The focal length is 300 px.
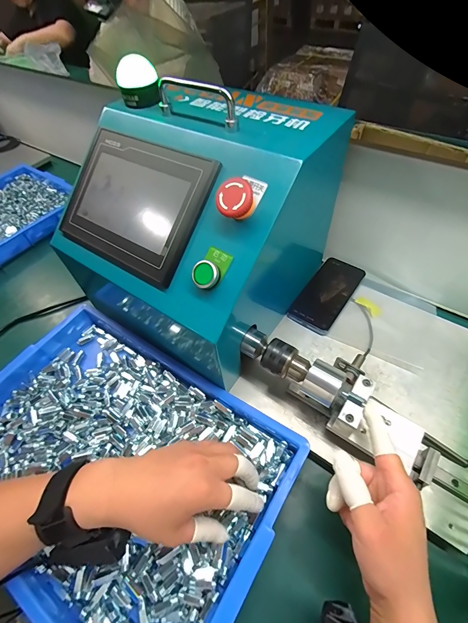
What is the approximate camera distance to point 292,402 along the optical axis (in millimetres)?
424

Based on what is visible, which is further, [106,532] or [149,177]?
[149,177]

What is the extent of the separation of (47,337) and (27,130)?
36.42 inches

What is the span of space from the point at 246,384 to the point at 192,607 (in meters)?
0.240

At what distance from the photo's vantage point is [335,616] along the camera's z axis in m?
0.252

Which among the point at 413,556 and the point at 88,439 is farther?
the point at 88,439

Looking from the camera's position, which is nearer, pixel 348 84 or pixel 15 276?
pixel 15 276

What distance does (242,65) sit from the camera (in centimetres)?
174.3

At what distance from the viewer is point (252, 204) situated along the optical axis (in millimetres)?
305

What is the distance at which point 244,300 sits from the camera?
52.2cm

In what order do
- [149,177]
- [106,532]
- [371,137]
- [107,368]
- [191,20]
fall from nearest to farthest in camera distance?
[106,532]
[149,177]
[107,368]
[371,137]
[191,20]

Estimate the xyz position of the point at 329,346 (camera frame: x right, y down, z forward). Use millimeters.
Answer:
(145, 53, 461)

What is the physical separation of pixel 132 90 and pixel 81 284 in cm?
37.2

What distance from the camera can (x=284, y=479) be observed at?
34.5 centimetres

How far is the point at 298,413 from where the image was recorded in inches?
16.09

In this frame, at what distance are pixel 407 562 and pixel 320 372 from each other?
171 millimetres

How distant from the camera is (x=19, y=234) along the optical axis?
67.2cm

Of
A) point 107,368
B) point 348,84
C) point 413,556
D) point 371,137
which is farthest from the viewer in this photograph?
point 348,84

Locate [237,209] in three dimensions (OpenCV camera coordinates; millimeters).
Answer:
(3, -97, 291)

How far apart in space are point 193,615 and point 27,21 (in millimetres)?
2583

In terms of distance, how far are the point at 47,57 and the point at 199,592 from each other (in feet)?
6.577

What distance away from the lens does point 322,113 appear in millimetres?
353

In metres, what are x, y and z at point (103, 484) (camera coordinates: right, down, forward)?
(-0.125, 0.166, 0.292)
